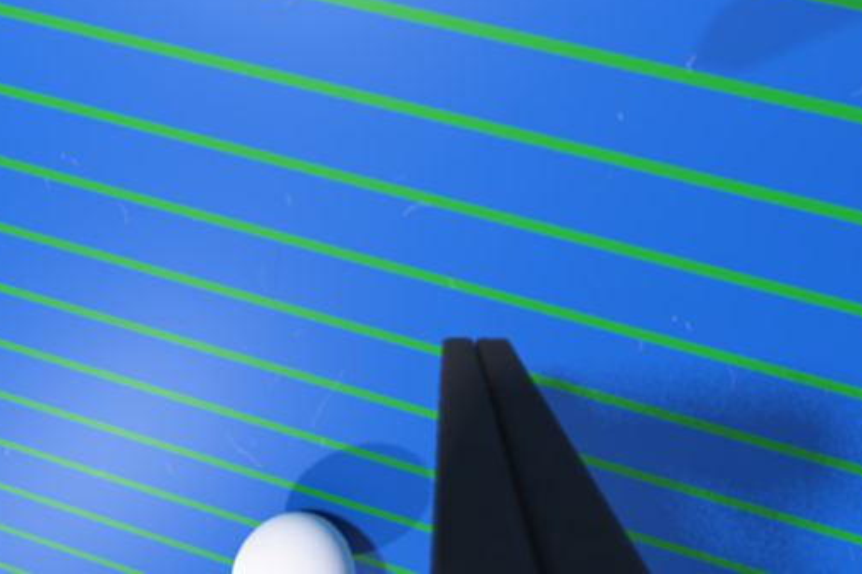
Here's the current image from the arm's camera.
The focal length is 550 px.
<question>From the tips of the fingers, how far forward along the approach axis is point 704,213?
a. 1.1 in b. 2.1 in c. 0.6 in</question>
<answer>b.</answer>
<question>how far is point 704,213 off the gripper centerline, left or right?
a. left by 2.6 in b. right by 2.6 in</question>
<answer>b.</answer>
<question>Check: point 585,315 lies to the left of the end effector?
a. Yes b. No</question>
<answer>b.</answer>
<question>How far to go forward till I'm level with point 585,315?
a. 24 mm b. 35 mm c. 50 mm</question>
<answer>c.</answer>
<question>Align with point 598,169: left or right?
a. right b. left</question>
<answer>a.</answer>
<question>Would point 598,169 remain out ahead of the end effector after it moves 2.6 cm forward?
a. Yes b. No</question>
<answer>a.</answer>
